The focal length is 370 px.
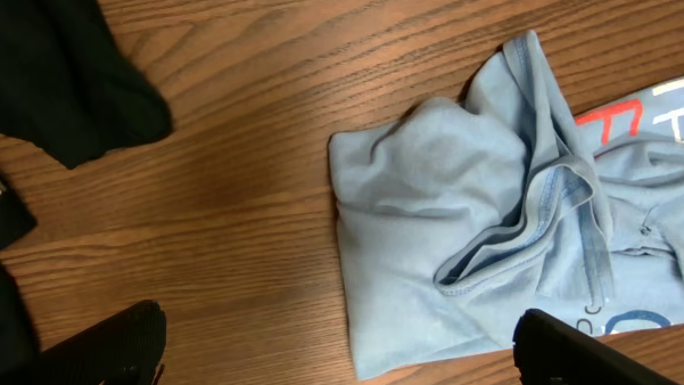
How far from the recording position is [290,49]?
0.241 meters

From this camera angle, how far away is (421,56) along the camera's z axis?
248 millimetres

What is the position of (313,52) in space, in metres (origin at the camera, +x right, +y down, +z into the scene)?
(-0.019, -0.092, 0.242)

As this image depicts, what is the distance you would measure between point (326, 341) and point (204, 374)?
0.098 meters

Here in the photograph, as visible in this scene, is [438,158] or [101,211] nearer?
[438,158]

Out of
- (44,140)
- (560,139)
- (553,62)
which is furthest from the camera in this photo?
(553,62)

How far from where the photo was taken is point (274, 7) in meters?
0.234

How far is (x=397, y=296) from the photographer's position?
24.3 cm

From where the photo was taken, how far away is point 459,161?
0.748ft

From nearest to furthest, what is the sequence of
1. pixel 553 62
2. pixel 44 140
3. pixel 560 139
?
pixel 44 140 → pixel 560 139 → pixel 553 62

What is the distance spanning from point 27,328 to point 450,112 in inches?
12.81

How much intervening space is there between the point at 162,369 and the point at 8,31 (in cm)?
24.3

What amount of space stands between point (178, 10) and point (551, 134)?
0.246m

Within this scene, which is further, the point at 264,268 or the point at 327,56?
the point at 264,268

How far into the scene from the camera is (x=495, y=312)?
248 millimetres

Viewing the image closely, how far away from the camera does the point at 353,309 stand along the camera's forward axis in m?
0.255

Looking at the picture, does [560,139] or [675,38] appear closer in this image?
[560,139]

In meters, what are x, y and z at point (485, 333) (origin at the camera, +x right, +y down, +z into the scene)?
(0.101, 0.099, 0.259)

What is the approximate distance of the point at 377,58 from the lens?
0.246 meters

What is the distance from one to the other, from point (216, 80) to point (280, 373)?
8.83 inches

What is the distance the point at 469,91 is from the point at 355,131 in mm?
81

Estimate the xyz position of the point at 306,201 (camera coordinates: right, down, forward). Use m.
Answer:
(-0.025, 0.006, 0.263)

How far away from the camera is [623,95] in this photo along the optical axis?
266 mm
